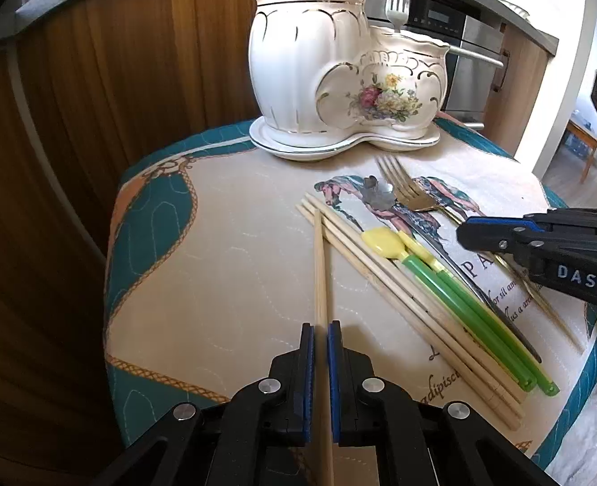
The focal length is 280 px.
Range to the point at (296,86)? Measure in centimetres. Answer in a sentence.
I'd estimate 16.7 cm.
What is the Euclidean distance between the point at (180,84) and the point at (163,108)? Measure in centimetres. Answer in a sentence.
It's about 4.6 cm.
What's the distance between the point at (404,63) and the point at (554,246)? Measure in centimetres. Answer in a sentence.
The distance is about 16.8 cm.
